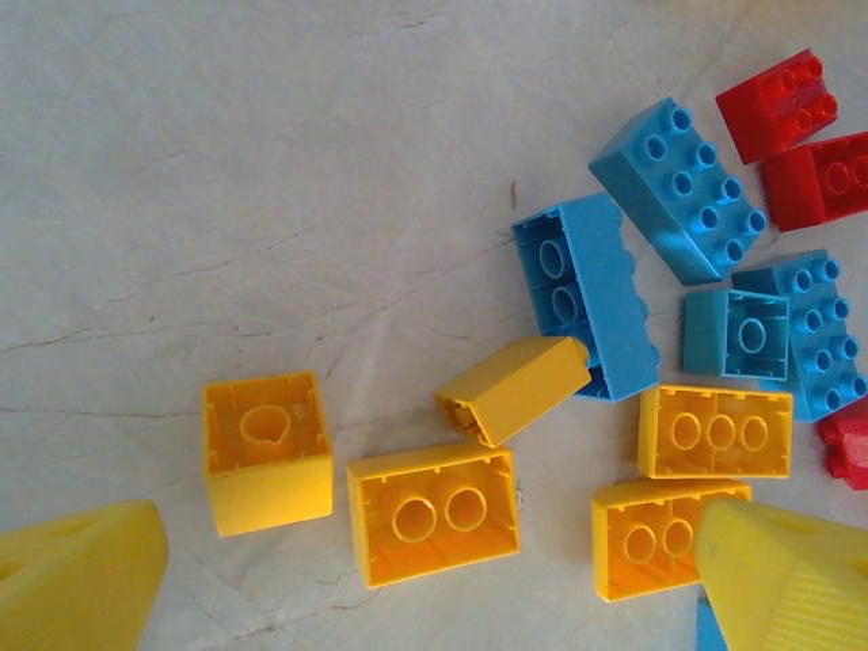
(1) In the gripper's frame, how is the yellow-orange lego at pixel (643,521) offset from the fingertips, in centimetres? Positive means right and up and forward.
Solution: (7.3, -6.6, 6.5)
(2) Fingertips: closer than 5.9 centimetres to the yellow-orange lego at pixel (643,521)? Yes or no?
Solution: no
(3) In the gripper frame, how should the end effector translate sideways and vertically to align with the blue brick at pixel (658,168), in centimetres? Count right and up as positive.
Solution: (8.2, 4.1)
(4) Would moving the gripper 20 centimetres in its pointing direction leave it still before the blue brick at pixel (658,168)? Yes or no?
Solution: no
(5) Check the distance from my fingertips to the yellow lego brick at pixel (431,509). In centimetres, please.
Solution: 6.3
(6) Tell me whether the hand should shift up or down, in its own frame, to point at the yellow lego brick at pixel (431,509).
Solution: down
